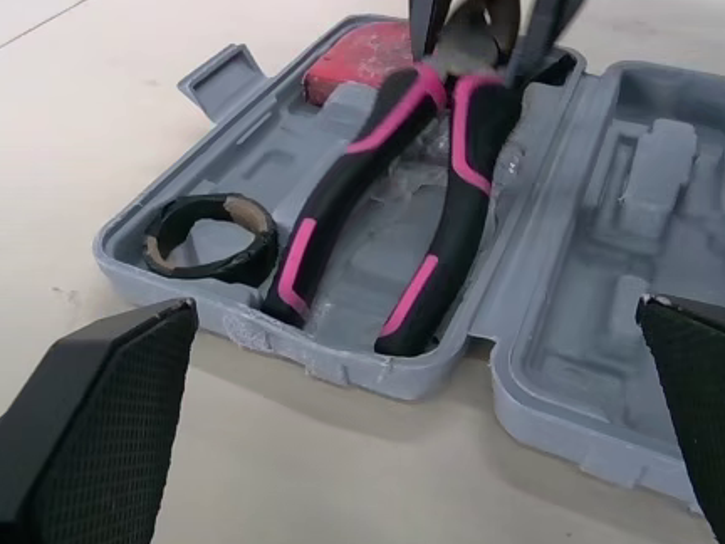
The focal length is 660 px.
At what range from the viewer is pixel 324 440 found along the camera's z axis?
180 mm

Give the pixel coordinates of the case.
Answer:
(356, 363)

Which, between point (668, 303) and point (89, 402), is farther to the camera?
point (668, 303)

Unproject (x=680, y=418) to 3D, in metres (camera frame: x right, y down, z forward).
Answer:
(0.045, 0.021, 0.093)

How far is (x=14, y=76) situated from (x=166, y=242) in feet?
0.665

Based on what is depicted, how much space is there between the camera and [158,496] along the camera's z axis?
0.085m

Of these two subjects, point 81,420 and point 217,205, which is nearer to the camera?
point 81,420

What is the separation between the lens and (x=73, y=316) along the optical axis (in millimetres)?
225

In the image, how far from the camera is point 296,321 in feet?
0.619

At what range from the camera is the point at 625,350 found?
194 millimetres

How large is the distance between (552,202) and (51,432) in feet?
0.609

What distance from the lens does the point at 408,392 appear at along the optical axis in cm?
17.7

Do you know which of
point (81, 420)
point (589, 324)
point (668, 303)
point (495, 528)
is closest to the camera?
point (81, 420)

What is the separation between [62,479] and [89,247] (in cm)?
20.9

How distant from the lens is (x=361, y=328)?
197 mm

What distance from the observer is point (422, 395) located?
0.180 metres

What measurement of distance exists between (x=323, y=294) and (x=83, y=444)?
14.3cm

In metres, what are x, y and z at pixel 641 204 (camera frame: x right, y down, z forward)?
(0.094, -0.023, 0.221)
